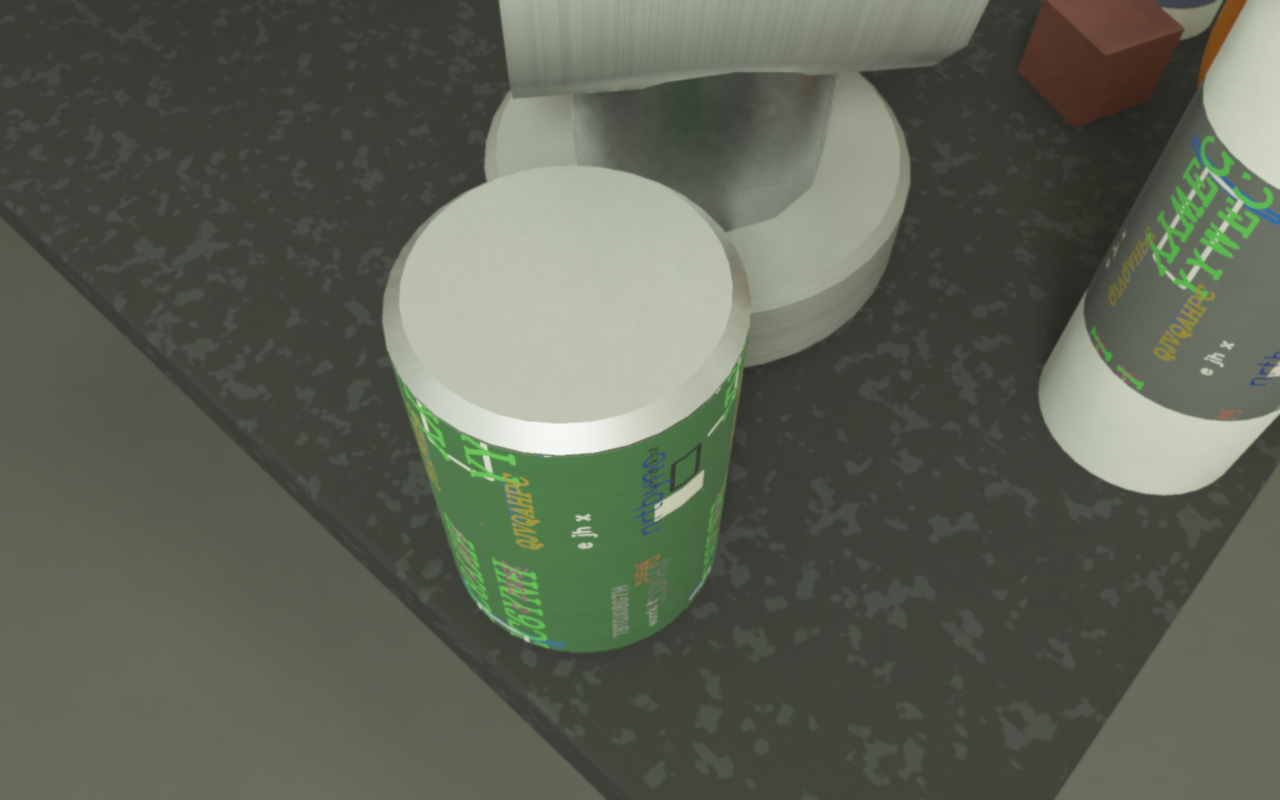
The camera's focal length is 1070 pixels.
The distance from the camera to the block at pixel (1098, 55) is 372 mm.
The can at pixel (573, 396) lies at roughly 198 mm from the camera.
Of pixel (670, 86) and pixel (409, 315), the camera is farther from pixel (670, 86).
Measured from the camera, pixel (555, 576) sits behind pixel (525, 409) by 45 mm.
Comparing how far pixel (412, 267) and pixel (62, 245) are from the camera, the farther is pixel (62, 245).
